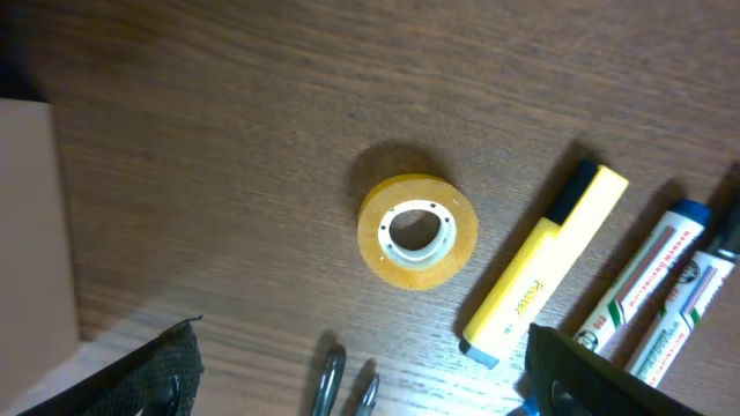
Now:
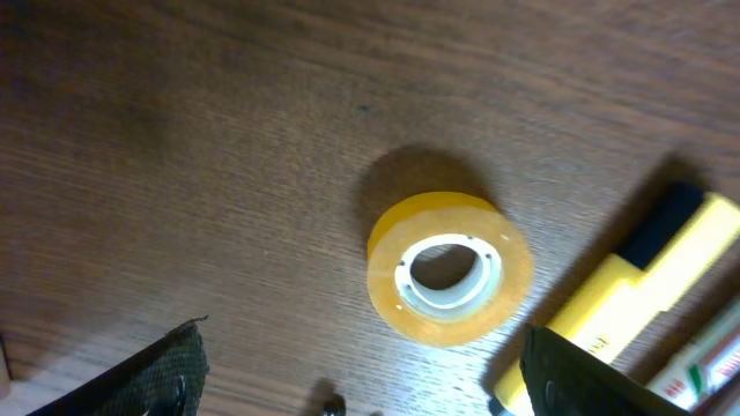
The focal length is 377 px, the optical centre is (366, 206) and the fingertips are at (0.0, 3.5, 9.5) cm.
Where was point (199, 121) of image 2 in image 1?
[234, 129]
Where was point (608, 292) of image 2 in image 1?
[537, 245]
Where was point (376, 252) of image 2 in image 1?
[362, 219]
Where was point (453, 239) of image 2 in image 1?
[420, 206]
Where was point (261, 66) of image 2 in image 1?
[279, 88]
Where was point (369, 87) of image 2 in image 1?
[354, 100]
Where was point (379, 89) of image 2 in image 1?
[362, 101]
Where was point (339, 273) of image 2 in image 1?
[337, 240]
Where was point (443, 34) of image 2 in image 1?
[405, 62]
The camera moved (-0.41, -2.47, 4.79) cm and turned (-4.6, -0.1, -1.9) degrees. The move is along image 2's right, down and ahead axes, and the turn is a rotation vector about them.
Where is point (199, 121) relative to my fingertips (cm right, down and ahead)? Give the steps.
In image 1: (234, 129)
Lens distortion: small
Without the rotation = (234, 129) rotated by (4.6, 0.1, 1.9) degrees = (235, 92)
Disparity in x = 235 - 199 = 36 px
Pixels from centre = 235 - 366 = -131 px
Depth = (focal length * move right - pixels from centre * move ahead) / disparity = (377 * (-0.41) - (-131) * 4.79) / 36 = (-154.57 - (-627.49)) / 36 = 472.92 / 36 = 13.1 cm
Right of the camera = (x - centre x) * depth / focal length = (199 - 366) * 13.1 / 377 = -5.8 cm
Down from the camera = (y - centre y) * depth / focal length = (121 - 206) * 13.1 / 377 = -3.0 cm
From the fingertips = (right, down, depth) - fingertips = (-5.8, -3.0, 13.1) - (0.0, 3.5, 9.5) = (-5.8, -6.5, 3.6) cm
Would the fingertips close on that exact spot? no
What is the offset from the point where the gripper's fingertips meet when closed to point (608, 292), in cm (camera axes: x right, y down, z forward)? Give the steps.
In image 1: (537, 245)
Lens distortion: small
Without the rotation = (537, 245) rotated by (4.6, 0.1, 1.9) degrees = (536, 220)
Disparity in x = 536 - 608 = -72 px
Pixels from centre = 536 - 366 = 170 px
Depth = (focal length * move right - pixels from centre * move ahead) / disparity = (377 * (-0.41) - 170 * 4.79) / (-72) = (-154.57 - 814.3) / (-72) = -968.87 / (-72) = 13.5 cm
Right of the camera = (x - centre x) * depth / focal length = (608 - 366) * 13.5 / 377 = 8.7 cm
Down from the camera = (y - centre y) * depth / focal length = (292 - 206) * 13.5 / 377 = 3.1 cm
From the fingertips = (right, down, depth) - fingertips = (8.7, 3.1, 13.5) - (0.0, 3.5, 9.5) = (8.7, -0.4, 4.0) cm
Would the fingertips close on that exact spot? no
